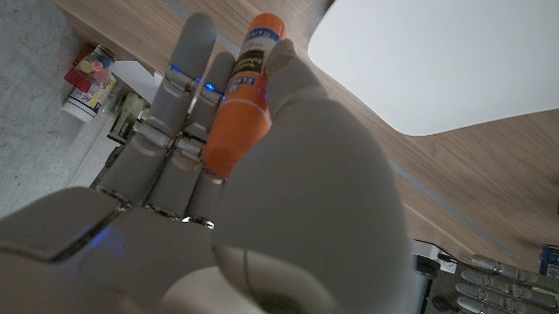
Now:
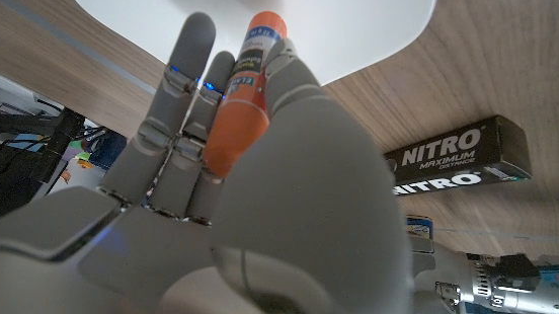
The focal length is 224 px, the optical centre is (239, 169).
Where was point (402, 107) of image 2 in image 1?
out of view
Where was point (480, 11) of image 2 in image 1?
out of view
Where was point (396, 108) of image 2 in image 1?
out of view
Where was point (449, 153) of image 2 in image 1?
out of view
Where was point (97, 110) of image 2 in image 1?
hidden
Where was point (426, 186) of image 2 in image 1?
out of view
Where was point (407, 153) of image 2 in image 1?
out of view
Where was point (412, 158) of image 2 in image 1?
out of view
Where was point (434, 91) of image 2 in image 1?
out of view
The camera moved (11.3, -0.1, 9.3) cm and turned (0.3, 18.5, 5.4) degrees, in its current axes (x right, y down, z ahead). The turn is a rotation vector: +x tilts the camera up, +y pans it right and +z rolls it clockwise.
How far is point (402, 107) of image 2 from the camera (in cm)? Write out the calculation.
In image 1: out of view, so can't triangulate
Estimated depth ≈ 22.3 cm
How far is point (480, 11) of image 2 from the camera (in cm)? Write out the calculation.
In image 1: out of view, so can't triangulate
Estimated depth ≈ 13.8 cm
